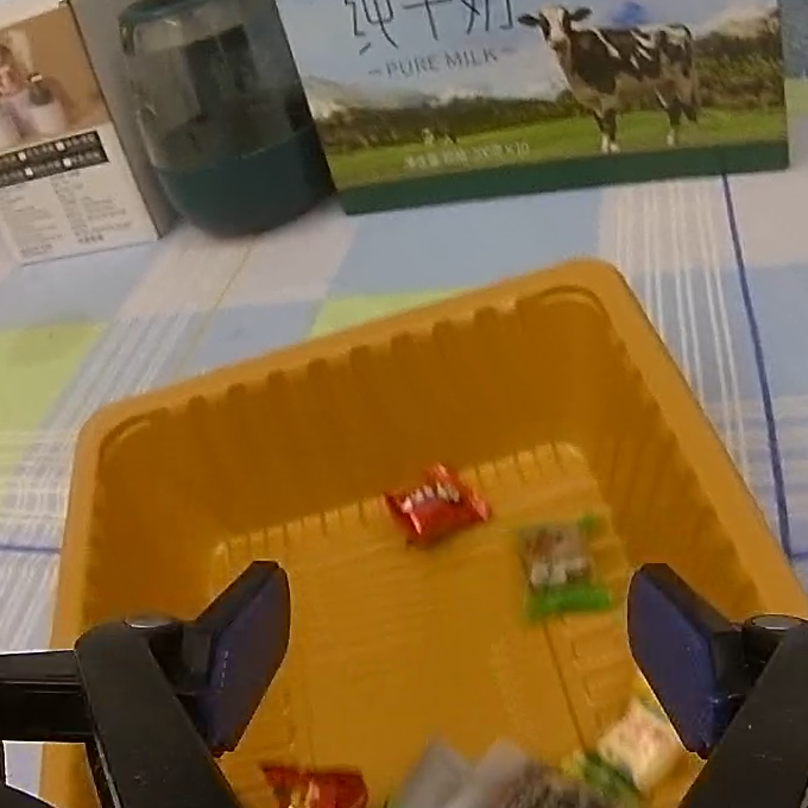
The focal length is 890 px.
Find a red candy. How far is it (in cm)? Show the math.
Pixel: (437, 509)
Edge pixels: (404, 525), (467, 487)
Size in the image = sqrt((467 - 404)^2 + (525 - 487)^2) = 74 px
True size ≈ 2.7 cm
Depth = focal length * true size / size in the image = 890 * 2.7 / 74 = 32.5 cm
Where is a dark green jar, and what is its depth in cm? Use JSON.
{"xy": [213, 90], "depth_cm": 50.2}
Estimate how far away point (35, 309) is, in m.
0.56
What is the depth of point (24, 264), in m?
0.62
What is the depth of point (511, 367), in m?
0.34
